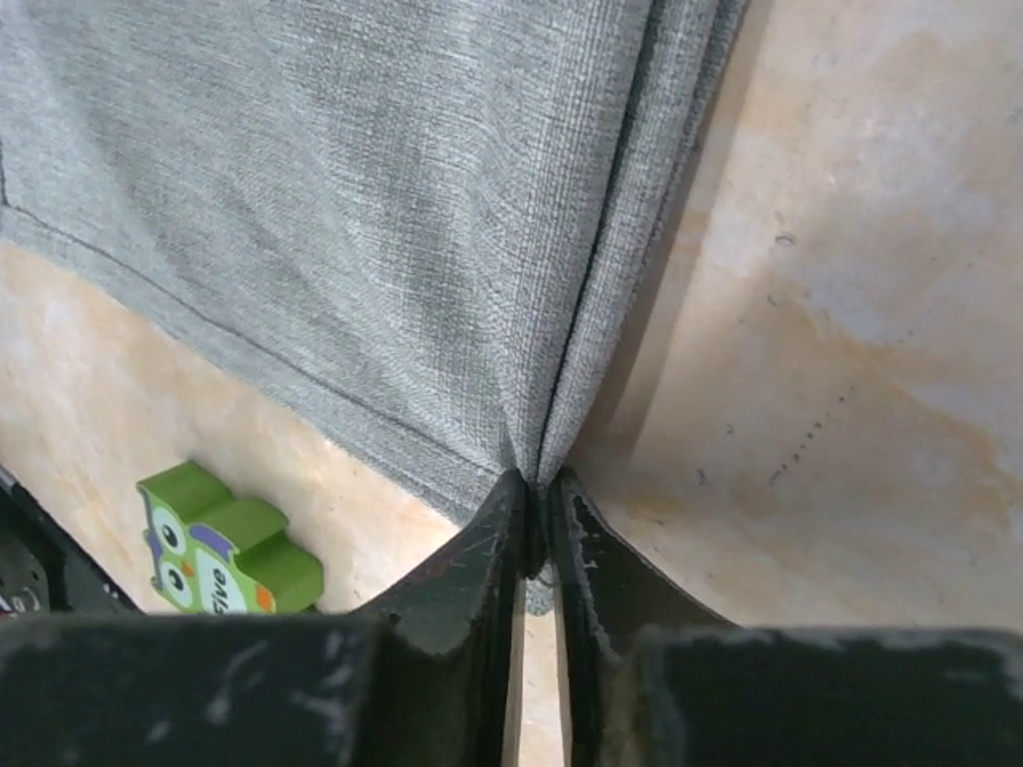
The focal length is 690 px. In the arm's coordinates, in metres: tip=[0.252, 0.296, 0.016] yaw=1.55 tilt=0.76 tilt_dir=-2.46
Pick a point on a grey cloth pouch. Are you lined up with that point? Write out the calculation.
Grey cloth pouch: at (350, 182)
Where the gripper would land if lowered straight down: (554, 475)
Error right in the picture: about -0.040 m
Error up in the picture: about 0.061 m
Picture right, in the arm's axes = (cos(yaw), sin(yaw)) = (cos(1.55), sin(1.55)) = (0.021, 1.000)
Picture up, in the arm's axes = (-sin(yaw), cos(yaw)) = (-1.000, 0.021)
Move = error right * picture right + error up * picture up = -0.040 * (0.021, 1.000) + 0.061 * (-1.000, 0.021) = (-0.062, -0.039) m
Target = tip + move = (0.252, 0.296) + (-0.062, -0.039) = (0.190, 0.257) m
Length of the move = sqrt((-0.062)^2 + (-0.039)^2) = 0.073 m
Lined up (within 0.02 m)? 0.073 >= 0.02, so no
